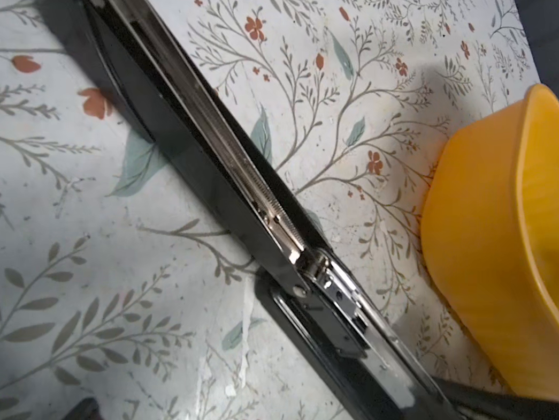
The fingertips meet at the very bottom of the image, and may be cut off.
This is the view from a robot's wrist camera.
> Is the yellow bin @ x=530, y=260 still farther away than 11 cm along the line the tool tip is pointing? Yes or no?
No
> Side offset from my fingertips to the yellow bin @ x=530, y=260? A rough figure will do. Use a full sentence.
Compared with the fingertips, the yellow bin @ x=530, y=260 sits off to the side by 5 in to the right.
